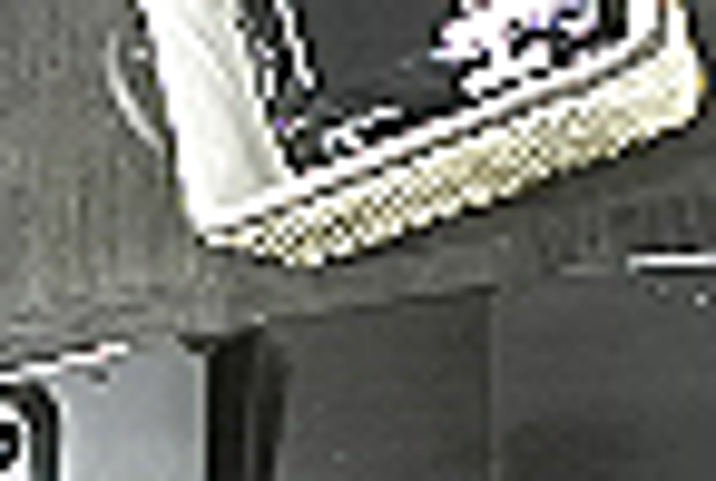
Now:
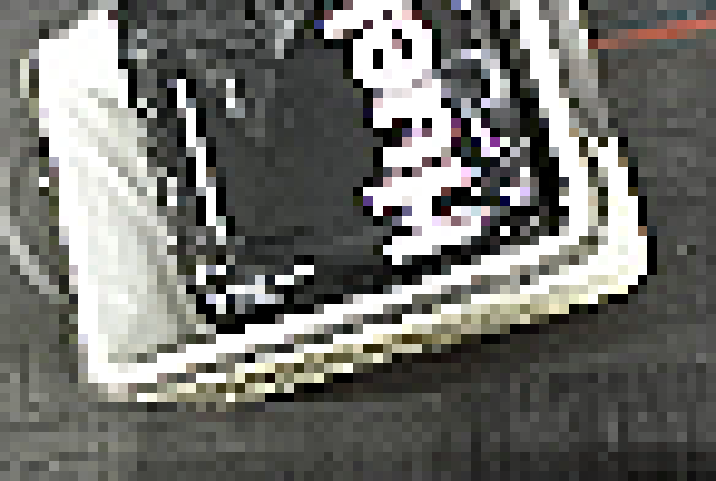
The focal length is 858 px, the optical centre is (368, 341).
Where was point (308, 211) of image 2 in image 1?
[390, 54]
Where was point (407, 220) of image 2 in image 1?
[481, 52]
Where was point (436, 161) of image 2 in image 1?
out of view
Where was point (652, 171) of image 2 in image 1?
[704, 13]
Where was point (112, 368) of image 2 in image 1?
[215, 210]
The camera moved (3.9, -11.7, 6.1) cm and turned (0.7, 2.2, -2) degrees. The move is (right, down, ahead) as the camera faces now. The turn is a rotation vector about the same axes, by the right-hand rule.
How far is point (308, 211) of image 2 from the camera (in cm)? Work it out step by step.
Same point in image 1: (390, 54)
Lens distortion: small
With the camera's turn undone = (390, 54) rotated by (-0.7, -2.2, 2) degrees = (367, 66)
Parallax in y = 66 - 211 = -145 px
Pixels from centre = 66 - 341 = -275 px
Depth = (focal length * move down - pixels from centre * move ahead) / parallax = (858 * (-11.7) - (-275) * 6.1) / (-145) = (-10038.6 - (-1677.5)) / (-145) = -8361.1 / (-145) = 57.7 cm
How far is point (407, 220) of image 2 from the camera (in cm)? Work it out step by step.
Same point in image 1: (481, 52)
Lens distortion: small
With the camera's turn undone = (481, 52) rotated by (-0.7, -2.2, 2) degrees = (457, 68)
Parallax in y = 68 - 220 = -152 px
Pixels from centre = 68 - 341 = -273 px
Depth = (focal length * move down - pixels from centre * move ahead) / parallax = (858 * (-11.7) - (-273) * 6.1) / (-152) = (-10038.6 - (-1665.3)) / (-152) = -8373.3 / (-152) = 55.1 cm
